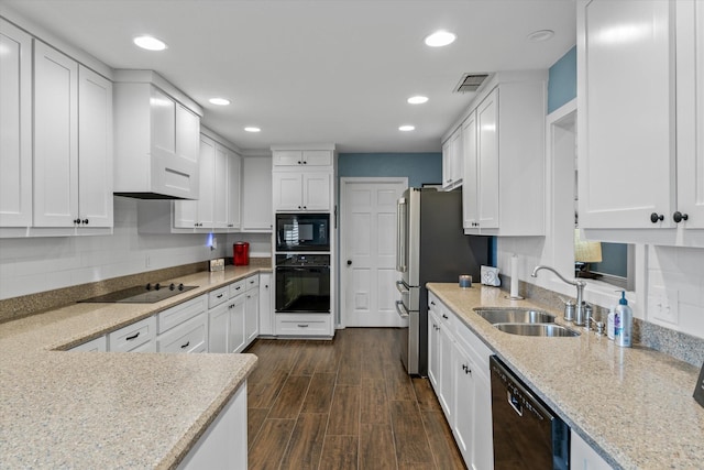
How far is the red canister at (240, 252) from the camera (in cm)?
520.3
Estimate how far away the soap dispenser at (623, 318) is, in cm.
164.9
